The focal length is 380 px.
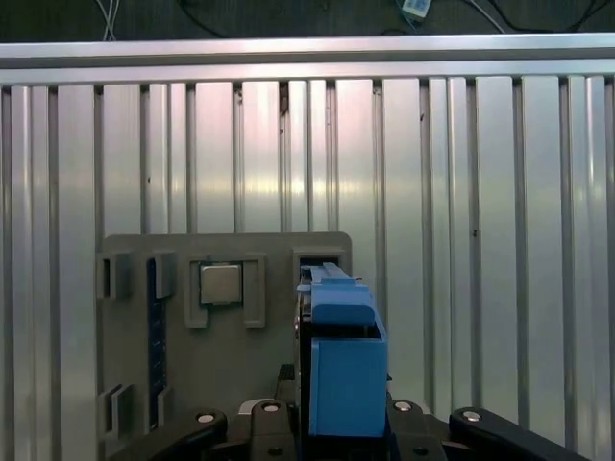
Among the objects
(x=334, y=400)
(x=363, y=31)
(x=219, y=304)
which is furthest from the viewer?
(x=363, y=31)

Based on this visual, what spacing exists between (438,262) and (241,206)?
17.4 cm

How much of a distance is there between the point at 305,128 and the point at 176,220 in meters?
0.135

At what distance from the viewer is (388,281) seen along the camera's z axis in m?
0.322

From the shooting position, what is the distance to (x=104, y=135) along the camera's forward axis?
0.327m

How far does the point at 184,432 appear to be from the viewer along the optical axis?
99 millimetres

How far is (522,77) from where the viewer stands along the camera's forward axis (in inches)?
12.74

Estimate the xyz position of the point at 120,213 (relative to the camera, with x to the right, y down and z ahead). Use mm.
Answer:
(-158, -18, 325)

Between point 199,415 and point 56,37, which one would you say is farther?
point 56,37

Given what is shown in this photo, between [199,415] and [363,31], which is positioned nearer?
[199,415]

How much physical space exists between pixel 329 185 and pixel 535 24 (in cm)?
125.6

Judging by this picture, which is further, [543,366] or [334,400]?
[543,366]

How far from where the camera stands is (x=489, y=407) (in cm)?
32.0

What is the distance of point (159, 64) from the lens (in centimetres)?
32.9

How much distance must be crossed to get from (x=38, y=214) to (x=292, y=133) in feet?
0.753

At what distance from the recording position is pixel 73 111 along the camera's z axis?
32.6 cm

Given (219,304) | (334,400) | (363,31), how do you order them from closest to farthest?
(334,400) < (219,304) < (363,31)

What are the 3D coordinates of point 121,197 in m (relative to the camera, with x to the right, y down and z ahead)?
(-0.157, -0.032, 0.325)

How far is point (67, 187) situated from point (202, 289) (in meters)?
0.150

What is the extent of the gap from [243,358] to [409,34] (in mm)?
1184

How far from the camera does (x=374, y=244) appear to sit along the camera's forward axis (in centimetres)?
32.3

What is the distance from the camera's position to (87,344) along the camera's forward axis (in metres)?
0.323

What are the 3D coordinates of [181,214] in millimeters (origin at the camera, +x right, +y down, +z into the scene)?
(-105, -17, 323)
